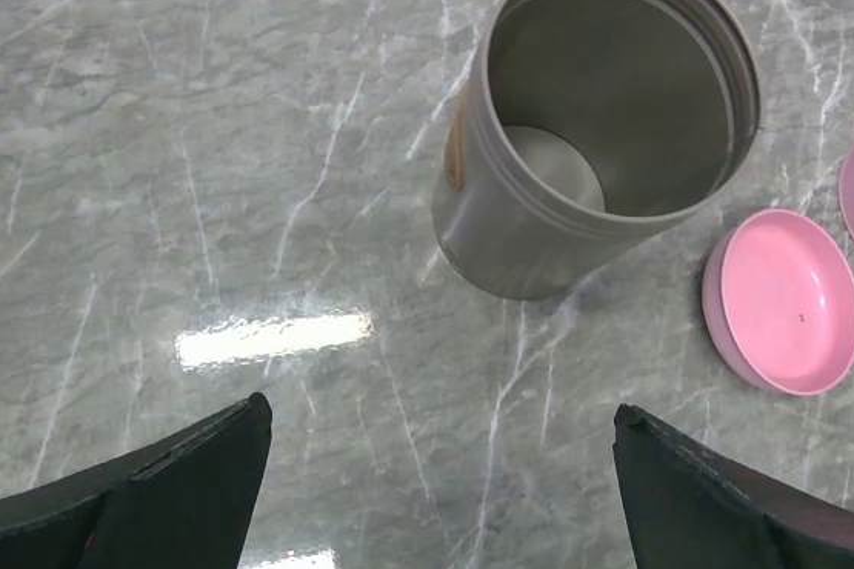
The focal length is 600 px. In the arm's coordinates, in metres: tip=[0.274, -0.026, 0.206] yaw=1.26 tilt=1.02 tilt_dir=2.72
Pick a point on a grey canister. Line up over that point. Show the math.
Grey canister: pixel (608, 113)
Where the gripper would land: (398, 418)
Gap right in the picture ≈ 0.101 m
Gap up in the picture ≈ 0.156 m
Picture right, in the arm's axes = (cos(yaw), sin(yaw)) = (cos(1.26), sin(1.26)) = (0.306, 0.952)
Picture up, in the arm's axes = (-sin(yaw), cos(yaw)) = (-0.952, 0.306)
Move = gap right · picture right + gap up · picture up = 0.101 · (0.306, 0.952) + 0.156 · (-0.952, 0.306) = (-0.118, 0.144) m
New position = tip + move = (0.274, -0.026) + (-0.118, 0.144) = (0.156, 0.118) m
Length of the move = √((-0.118)² + 0.144²) = 0.186 m
Lined up already (within 0.02 m)? 0.186 ≥ 0.02, so no
